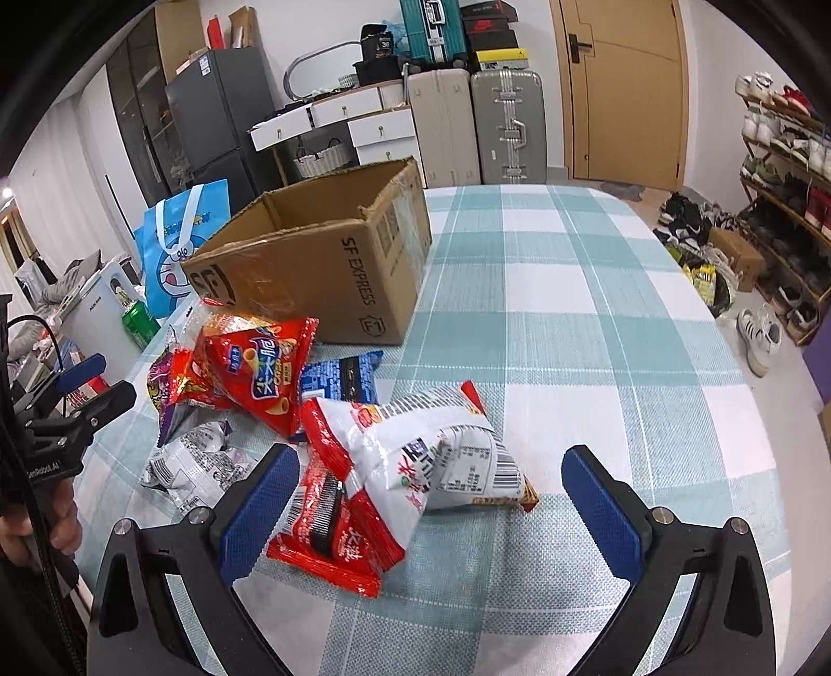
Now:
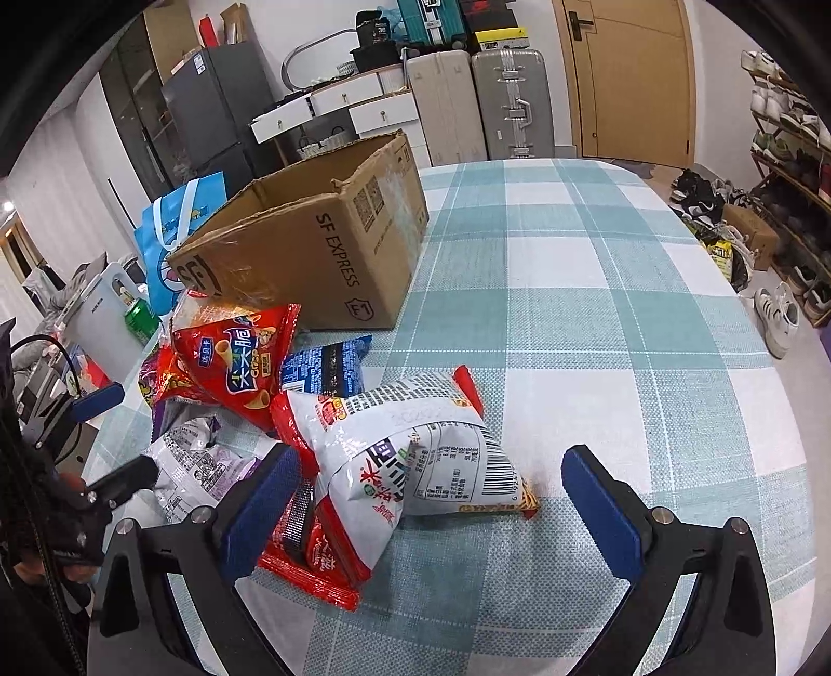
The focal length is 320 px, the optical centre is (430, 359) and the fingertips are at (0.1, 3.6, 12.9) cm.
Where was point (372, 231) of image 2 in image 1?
[389, 255]
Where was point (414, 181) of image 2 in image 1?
[421, 207]
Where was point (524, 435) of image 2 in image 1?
[521, 442]
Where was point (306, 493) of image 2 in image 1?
[333, 490]
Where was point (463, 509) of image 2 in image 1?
[476, 501]
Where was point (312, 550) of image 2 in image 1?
[339, 542]
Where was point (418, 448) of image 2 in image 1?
[444, 446]
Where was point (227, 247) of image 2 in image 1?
[248, 259]
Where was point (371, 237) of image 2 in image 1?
[388, 261]
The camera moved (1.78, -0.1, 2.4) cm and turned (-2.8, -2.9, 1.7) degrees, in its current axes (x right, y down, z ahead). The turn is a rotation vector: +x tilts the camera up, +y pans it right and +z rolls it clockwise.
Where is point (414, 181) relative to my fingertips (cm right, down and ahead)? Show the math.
In image 1: (421, 207)
Lens distortion: too large to triangulate
Estimated depth ≈ 28.6 cm
Right of the camera ≈ -1.6 cm
Down from the camera ≈ -17.9 cm
Offset = (right, down, depth) − fingertips = (-1.6, -17.9, 28.6) − (0.1, 3.6, 12.9) = (-1.7, -21.5, 15.7) cm
Between the fingers? no
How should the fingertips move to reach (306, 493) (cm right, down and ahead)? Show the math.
In image 1: (333, 490)
Lens distortion: too large to triangulate
Estimated depth ≈ 13.6 cm
Right of the camera ≈ -6.0 cm
Down from the camera ≈ 6.4 cm
Offset = (right, down, depth) − fingertips = (-6.0, 6.4, 13.6) − (0.1, 3.6, 12.9) = (-6.1, 2.8, 0.7) cm
Between the fingers? no
